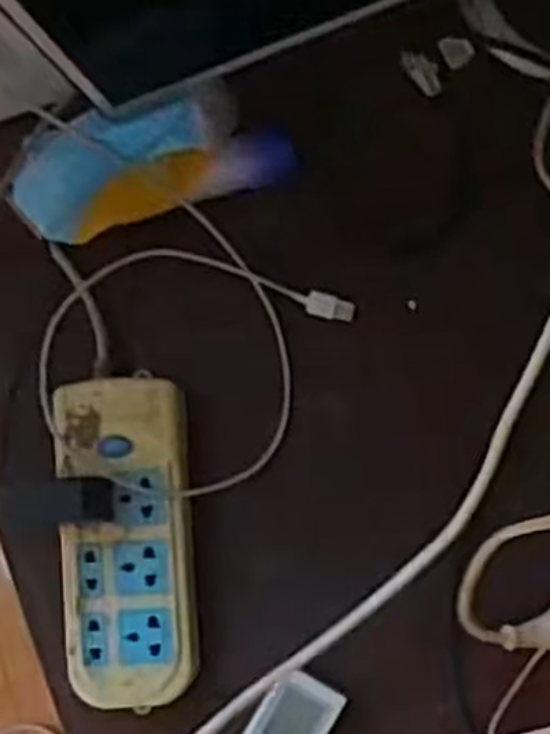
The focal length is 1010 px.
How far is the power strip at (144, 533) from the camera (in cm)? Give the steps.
Edges: (118, 378), (136, 713)
Actual size ≈ 20.6 cm
Apparent size = sqrt((136 - 118)^2 + (713 - 378)^2) = 335 px
Distance = focal length * actual size / apparent size = 1010 * 20.6 / 335 = 62.1 cm
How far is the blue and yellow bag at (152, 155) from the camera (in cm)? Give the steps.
Edges: (28, 225), (288, 140)
Actual size ≈ 16.1 cm
Apparent size = sqrt((288 - 28)^2 + (225 - 140)^2) = 274 px
Distance = focal length * actual size / apparent size = 1010 * 16.1 / 274 = 59.3 cm
